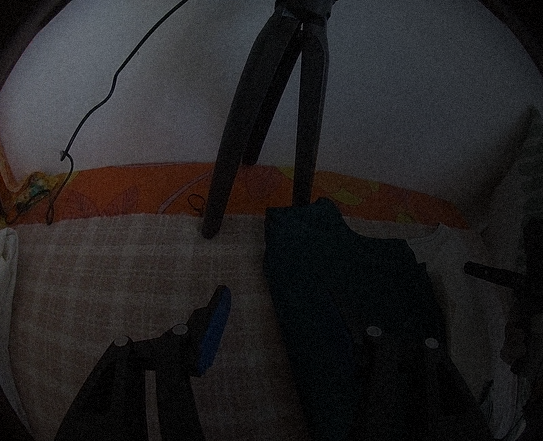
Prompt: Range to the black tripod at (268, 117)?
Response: Looking through the camera, the black tripod at (268, 117) is about 156 mm away.

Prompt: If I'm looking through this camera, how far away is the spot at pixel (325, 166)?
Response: Relative to the camera, the spot at pixel (325, 166) sits at a depth of 247 mm.

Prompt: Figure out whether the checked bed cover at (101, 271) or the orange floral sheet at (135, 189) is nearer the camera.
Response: Of the orange floral sheet at (135, 189) and the checked bed cover at (101, 271), the shallower in depth is the checked bed cover.

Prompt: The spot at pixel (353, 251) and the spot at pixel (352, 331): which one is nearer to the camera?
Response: Of the spot at pixel (352, 331) and the spot at pixel (353, 251), the one nearer the lens is the spot at pixel (352, 331).

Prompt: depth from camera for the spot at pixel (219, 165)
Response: From where the picture was taken, the spot at pixel (219, 165) is about 121 mm away.

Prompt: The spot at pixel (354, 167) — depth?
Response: The spot at pixel (354, 167) is at a depth of 254 mm.

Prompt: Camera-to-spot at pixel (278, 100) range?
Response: In camera coordinates, the spot at pixel (278, 100) has a depth of 140 mm.

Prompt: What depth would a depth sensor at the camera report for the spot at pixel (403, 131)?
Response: From the viewpoint of this photo, the spot at pixel (403, 131) is 206 mm away.

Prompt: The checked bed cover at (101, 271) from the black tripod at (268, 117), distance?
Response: The Euclidean distance from the checked bed cover at (101, 271) to the black tripod at (268, 117) measures 180 mm.

